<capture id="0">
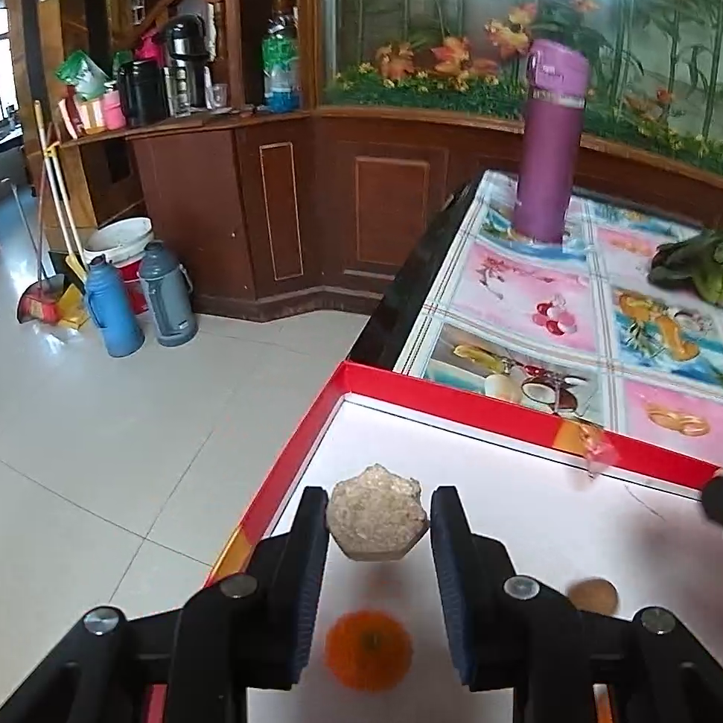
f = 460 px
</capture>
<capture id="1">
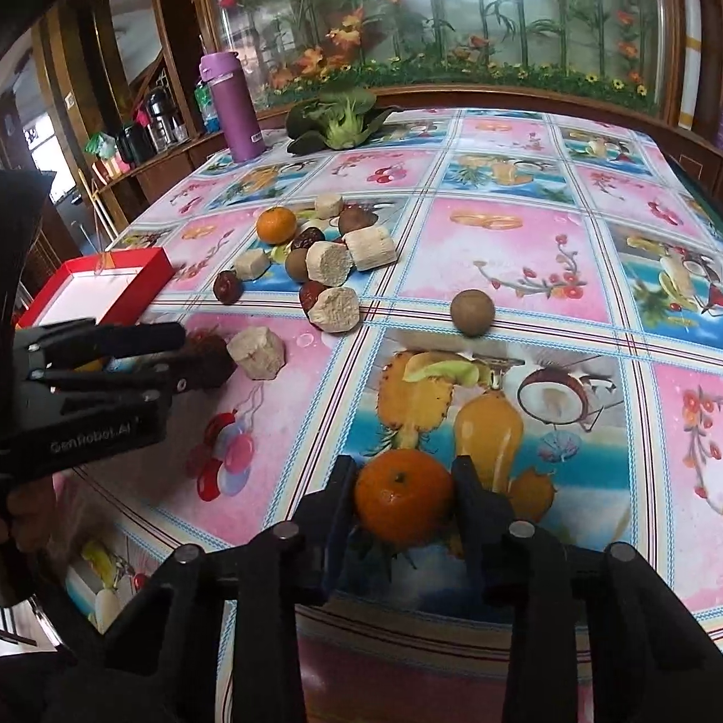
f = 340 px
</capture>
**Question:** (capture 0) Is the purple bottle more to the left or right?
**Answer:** Right.

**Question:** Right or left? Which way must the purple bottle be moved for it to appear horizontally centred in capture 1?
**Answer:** Right.

